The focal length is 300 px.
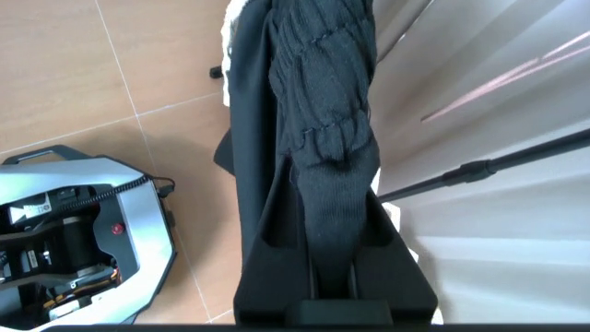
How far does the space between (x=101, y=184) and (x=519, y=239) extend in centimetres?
116.5

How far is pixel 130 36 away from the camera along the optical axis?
1206mm

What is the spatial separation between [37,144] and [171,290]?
27.47 inches

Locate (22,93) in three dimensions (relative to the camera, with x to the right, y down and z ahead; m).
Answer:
(-0.968, -0.254, 1.045)

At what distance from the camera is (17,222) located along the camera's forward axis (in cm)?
78.9

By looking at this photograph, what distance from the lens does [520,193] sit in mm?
720

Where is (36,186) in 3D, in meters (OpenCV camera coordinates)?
(-0.710, 0.061, 0.807)

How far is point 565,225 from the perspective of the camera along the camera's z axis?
25.81 inches

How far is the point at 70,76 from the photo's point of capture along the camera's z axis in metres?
1.106

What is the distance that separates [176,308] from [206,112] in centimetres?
75.0

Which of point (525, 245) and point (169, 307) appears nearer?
point (525, 245)

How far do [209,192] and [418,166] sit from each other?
766mm

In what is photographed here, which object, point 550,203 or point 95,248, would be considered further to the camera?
point 95,248

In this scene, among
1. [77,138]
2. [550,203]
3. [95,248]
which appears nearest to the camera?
[550,203]

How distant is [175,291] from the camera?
1045 millimetres

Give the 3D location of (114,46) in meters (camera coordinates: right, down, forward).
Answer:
(-0.717, -0.474, 1.179)

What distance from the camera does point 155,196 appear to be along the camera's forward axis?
870 mm

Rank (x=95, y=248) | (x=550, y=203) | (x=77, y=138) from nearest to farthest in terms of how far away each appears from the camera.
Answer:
(x=550, y=203)
(x=95, y=248)
(x=77, y=138)

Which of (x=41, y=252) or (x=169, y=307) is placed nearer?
(x=41, y=252)

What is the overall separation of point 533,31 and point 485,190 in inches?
16.07

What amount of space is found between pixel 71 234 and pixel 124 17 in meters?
0.901

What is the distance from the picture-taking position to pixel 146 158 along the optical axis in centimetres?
112.1

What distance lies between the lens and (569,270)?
693 mm
